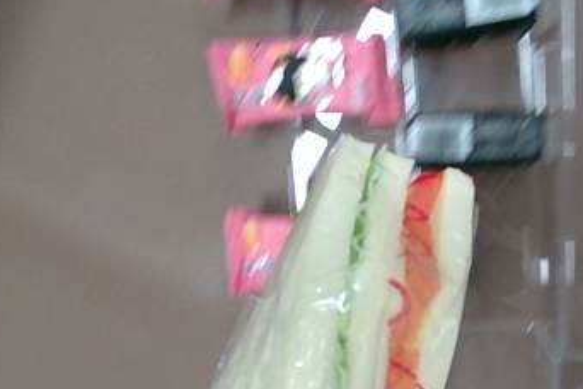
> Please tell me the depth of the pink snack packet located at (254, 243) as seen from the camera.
44.2 cm
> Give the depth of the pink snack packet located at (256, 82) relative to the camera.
42.0 cm
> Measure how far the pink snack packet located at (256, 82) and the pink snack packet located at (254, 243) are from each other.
10.4 cm
